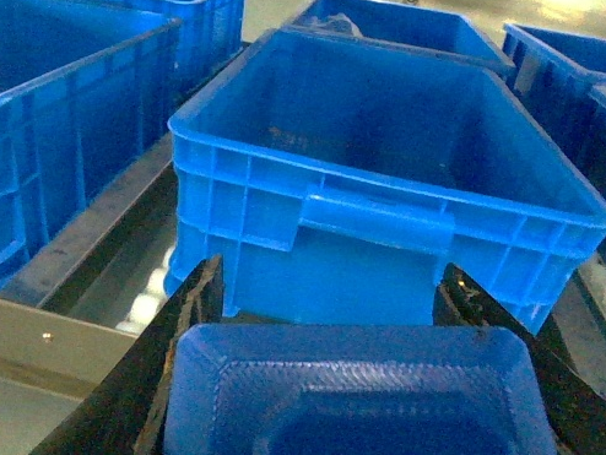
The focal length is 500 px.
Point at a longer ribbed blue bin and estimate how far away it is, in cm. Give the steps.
Pixel: (265, 390)
Edge pixels: (171, 390), (537, 390)
Apparent span = 537 - 171 = 366 px
Physical span ≈ 4.6 cm
Depth = focal length * physical span / apparent span = 500 * 4.6 / 366 = 6.3 cm
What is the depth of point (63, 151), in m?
0.455
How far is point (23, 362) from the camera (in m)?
0.402
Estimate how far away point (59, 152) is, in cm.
44.8
